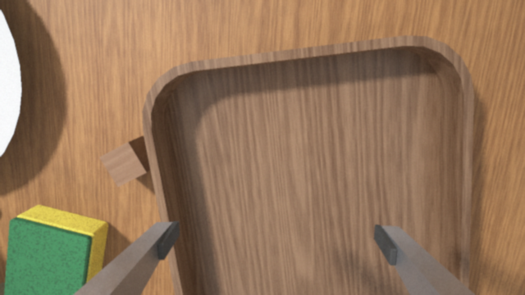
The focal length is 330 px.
Question: Is the tray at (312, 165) to the gripper's left or to its right?
Answer: To reach the tray, the hand has to go right.

Question: Is the spot at (170, 260) to the gripper's left or to its right?
Answer: To reach the spot at (170, 260), the hand has to go left.

Question: Is the block at (127, 161) to the gripper's left or to its right?
Answer: To reach the block at (127, 161), the hand has to go left.

Question: Is the sponge at (52, 251) to the gripper's left or to its right?
Answer: To reach the sponge at (52, 251), the hand has to go left.

Question: Is the spot at (466, 179) to the gripper's left or to its right?
Answer: To reach the spot at (466, 179), the hand has to go right.

Question: Is the spot at (103, 6) to the gripper's left or to its right?
Answer: To reach the spot at (103, 6), the hand has to go left.

Question: How much more must the gripper move forward for its fingers to be level with the tray? (in centimeters)
Answer: The along-axis distance from the fingertips to the tray works out to 11.7 centimetres.

